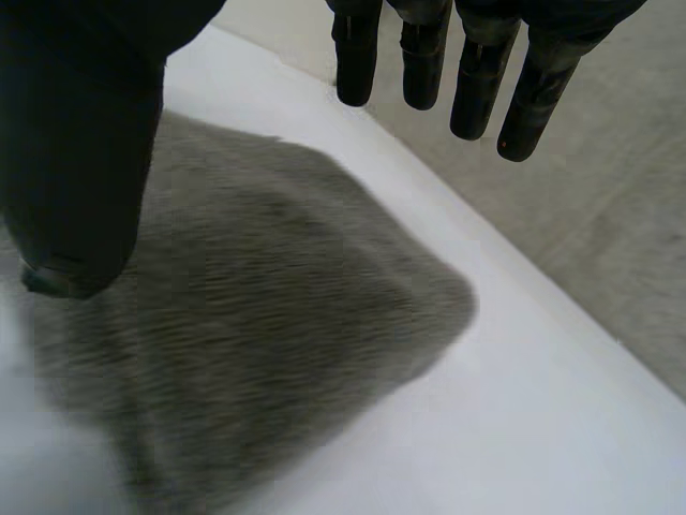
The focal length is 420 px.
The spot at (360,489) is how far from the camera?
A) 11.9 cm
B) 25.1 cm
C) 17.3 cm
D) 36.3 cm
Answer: C
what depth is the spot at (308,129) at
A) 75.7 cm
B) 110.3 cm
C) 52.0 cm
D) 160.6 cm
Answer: C
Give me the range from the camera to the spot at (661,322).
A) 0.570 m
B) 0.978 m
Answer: A
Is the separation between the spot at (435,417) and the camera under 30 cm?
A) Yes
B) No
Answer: A
